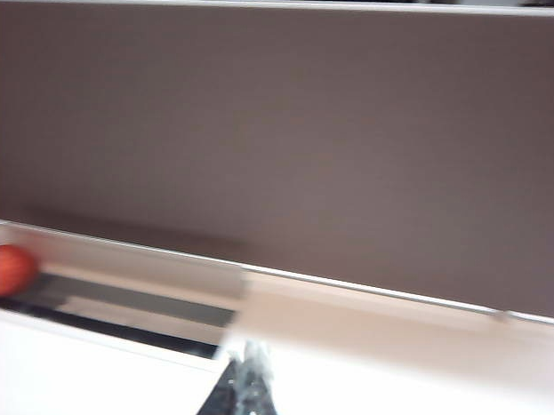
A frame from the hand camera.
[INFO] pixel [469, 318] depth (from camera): 508 mm
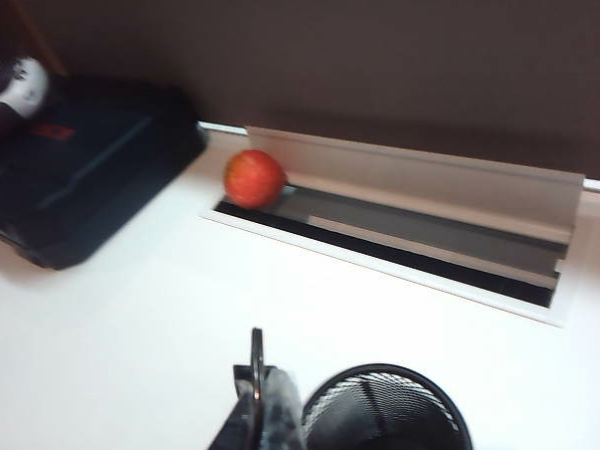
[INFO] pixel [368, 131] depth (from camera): 511 mm
